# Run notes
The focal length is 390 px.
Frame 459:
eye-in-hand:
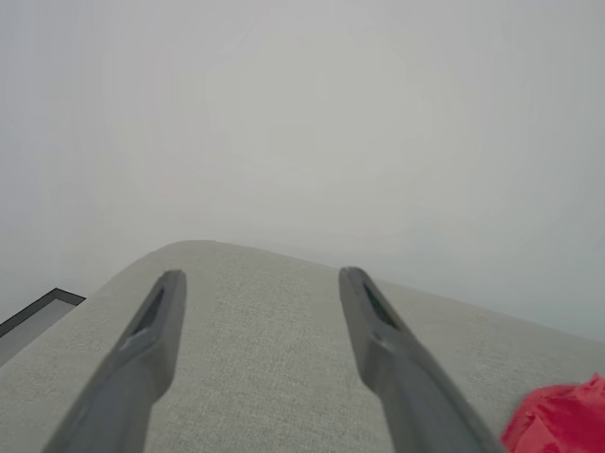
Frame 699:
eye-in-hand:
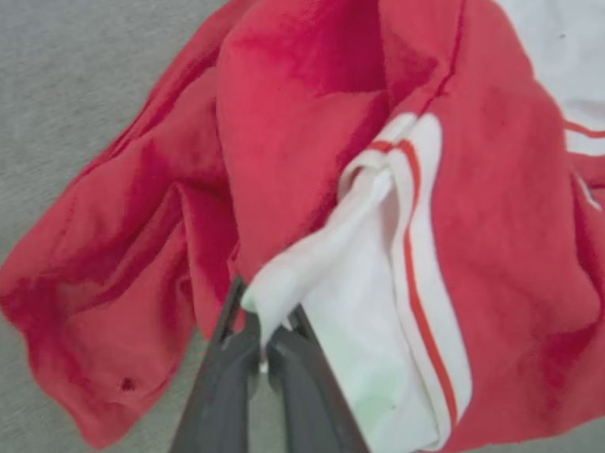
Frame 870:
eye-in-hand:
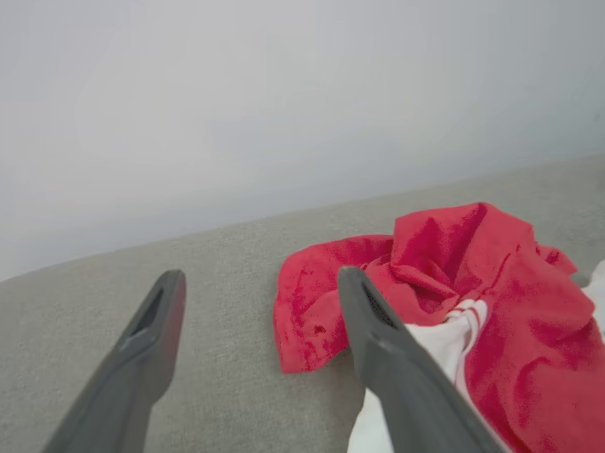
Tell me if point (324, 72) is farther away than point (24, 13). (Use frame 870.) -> yes
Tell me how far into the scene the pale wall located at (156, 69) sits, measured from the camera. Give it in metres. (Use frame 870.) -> The pale wall located at (156, 69) has a depth from the camera of 0.365 meters.
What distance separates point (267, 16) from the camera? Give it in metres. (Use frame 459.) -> Point (267, 16) lies at roughly 0.517 meters from the camera.
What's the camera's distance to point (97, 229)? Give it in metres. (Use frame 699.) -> The depth at point (97, 229) is 0.154 meters.
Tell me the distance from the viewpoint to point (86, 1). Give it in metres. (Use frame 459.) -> Relative to the camera, point (86, 1) sits at a depth of 0.559 meters.
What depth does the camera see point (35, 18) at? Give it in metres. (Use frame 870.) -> Looking through the camera, point (35, 18) is about 0.311 meters away.
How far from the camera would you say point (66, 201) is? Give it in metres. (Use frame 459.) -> Relative to the camera, point (66, 201) sits at a depth of 0.733 meters.
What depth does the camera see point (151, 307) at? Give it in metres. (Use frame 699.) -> The z-distance from the camera to point (151, 307) is 0.158 meters.
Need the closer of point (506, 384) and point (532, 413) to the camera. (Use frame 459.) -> The nearer to the camera, of point (506, 384) and point (532, 413), is point (532, 413).
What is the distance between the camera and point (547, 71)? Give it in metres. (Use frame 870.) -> In camera coordinates, point (547, 71) has a depth of 0.489 meters.
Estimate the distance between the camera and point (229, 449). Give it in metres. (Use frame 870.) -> The camera is separated from point (229, 449) by 0.230 meters.
